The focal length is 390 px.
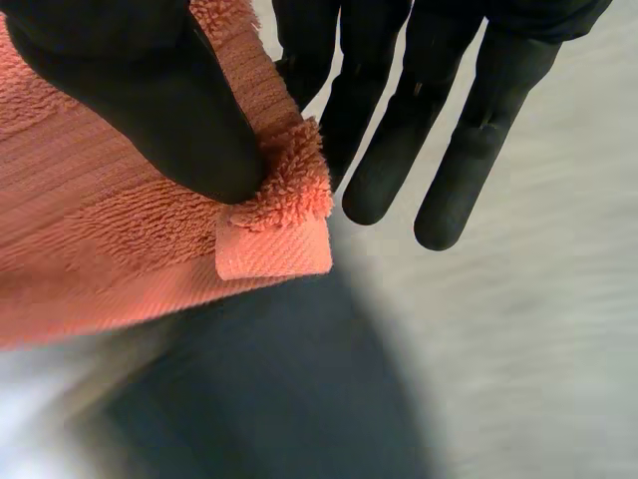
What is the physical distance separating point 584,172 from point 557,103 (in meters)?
0.093

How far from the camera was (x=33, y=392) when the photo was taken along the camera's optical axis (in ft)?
0.798

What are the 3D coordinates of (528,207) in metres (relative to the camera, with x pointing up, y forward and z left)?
(0.039, 0.526, -0.287)

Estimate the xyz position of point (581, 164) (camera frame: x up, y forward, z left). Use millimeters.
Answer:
(91, 492, -337)

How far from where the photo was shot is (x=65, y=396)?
256 millimetres

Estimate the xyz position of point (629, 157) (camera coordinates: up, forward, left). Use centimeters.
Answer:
(9.6, 47.1, -38.1)

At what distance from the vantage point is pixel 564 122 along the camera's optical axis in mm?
491

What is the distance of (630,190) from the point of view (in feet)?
1.571

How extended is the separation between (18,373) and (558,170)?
588 millimetres

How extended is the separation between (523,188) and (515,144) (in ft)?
0.195

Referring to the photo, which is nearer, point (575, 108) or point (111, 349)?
point (111, 349)

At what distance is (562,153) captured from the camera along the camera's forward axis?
0.497 m

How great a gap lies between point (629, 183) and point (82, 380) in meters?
0.606

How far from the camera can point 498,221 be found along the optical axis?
54.4cm

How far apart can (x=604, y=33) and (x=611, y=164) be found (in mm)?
152

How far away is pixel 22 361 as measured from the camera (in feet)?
0.802

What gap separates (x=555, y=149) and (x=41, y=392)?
583 millimetres

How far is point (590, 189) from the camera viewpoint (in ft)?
1.619

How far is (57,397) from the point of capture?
25.3 centimetres
